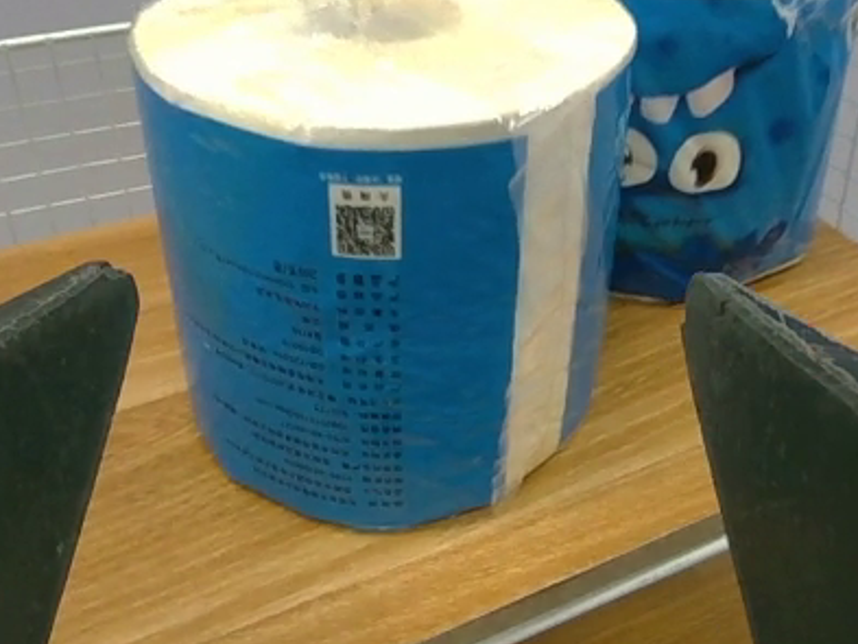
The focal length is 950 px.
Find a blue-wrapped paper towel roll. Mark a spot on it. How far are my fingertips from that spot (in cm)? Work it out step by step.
Where the fingertips would meet: pixel (403, 289), depth ≈ 14.9 cm
Blue-wrapped paper towel roll: pixel (385, 84), depth ≈ 18.0 cm
Ahead = object depth - fingertip depth = 18.0 - 14.9 = 3.1 cm
Right of the fingertips ≈ -0.4 cm
Down from the fingertips ≈ -3.5 cm
Straight-line distance = √(ahead² + right² + down²) = √(3.1² + (-0.4)² + (-3.5)²) = 4.7 cm
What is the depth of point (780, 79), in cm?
25.1
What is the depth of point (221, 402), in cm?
21.6
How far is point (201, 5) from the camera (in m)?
0.21
